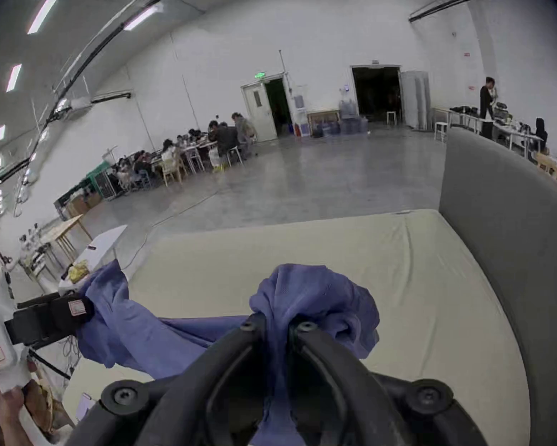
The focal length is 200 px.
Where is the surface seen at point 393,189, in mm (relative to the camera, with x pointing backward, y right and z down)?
(-2357, 1499, -444)

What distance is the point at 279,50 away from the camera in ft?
15.55

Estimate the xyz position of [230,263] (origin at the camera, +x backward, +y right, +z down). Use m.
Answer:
(-1.036, -0.255, 0.213)

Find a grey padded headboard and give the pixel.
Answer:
(510, 221)

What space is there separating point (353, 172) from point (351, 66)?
4433 mm

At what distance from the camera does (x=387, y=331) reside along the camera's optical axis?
1.810ft

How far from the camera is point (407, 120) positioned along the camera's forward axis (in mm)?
5088

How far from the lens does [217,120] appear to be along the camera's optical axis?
6.25 metres

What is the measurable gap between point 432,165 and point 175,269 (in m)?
3.85

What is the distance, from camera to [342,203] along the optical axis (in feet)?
7.61

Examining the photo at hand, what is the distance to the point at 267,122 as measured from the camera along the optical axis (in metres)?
6.25

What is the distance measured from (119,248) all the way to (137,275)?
7.206 ft

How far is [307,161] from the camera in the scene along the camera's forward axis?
3886 millimetres

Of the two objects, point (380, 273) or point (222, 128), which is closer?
point (380, 273)

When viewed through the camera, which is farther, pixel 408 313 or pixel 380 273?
pixel 380 273

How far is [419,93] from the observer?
4.02 m

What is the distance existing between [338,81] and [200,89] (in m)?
4.53

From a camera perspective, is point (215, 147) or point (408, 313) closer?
point (408, 313)
